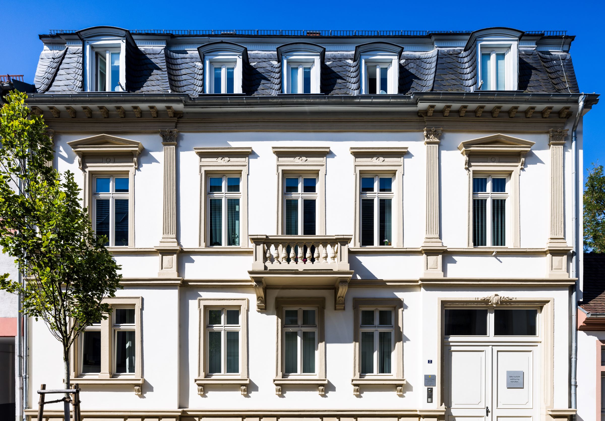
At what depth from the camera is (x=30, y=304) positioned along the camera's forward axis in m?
8.57

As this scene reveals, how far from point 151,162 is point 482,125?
330 inches

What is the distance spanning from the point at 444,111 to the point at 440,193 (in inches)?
80.0

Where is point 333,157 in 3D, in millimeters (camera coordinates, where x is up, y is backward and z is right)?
(1350, -11859, 786)

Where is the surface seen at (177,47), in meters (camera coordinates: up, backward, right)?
(4.47, -12.87, -3.43)

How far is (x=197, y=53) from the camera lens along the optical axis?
12742mm

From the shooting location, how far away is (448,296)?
11.4 metres

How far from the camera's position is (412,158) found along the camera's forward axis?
1184cm

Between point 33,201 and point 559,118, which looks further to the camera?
point 559,118

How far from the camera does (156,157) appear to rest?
11.8 meters

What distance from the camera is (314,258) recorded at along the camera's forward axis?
35.5 feet

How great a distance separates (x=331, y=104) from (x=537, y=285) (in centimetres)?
666

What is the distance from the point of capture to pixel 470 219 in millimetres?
11680

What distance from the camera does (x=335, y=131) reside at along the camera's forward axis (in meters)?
11.9

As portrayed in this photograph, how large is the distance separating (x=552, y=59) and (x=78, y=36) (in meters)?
12.5

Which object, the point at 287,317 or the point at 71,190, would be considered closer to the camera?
the point at 71,190

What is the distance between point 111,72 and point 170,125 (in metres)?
2.12

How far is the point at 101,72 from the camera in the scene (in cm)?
1210

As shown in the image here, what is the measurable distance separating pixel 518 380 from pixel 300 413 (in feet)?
17.6

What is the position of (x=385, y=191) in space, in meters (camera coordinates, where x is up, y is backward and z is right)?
(0.48, -11.98, 2.13)
